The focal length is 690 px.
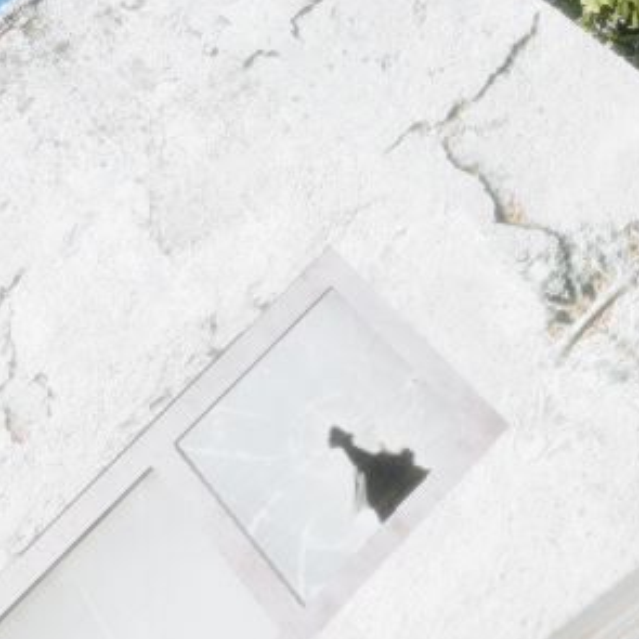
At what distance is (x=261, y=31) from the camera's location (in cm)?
411

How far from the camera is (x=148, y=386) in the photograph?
3946 mm

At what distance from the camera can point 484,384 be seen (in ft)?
11.2

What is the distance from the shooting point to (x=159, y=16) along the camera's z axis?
14.2 ft

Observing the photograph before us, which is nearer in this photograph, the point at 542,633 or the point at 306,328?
the point at 542,633

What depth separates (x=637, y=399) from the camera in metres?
3.17

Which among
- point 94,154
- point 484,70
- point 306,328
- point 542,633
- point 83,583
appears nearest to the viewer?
point 542,633

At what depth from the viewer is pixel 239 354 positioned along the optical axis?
12.7 feet

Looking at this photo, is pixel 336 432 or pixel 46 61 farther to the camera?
pixel 336 432

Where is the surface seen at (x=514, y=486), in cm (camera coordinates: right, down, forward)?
(93, 77, 329)

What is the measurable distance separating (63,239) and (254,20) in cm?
169

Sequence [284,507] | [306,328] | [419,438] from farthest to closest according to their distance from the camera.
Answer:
[419,438]
[284,507]
[306,328]

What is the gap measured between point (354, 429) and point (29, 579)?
13987mm

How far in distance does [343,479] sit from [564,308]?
19.3 m

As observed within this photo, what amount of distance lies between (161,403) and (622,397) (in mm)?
2346

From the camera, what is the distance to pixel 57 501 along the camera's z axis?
3991 mm

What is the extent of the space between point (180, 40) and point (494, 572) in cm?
346

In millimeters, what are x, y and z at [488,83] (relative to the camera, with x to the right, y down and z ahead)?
(939, -1320, 3628)

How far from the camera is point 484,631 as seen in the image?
3.25 metres

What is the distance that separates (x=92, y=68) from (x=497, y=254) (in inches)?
109

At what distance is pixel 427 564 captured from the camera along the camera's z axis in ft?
11.1

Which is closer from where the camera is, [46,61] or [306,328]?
[46,61]

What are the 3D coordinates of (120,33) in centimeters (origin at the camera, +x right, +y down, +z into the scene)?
(-122, -180, 440)
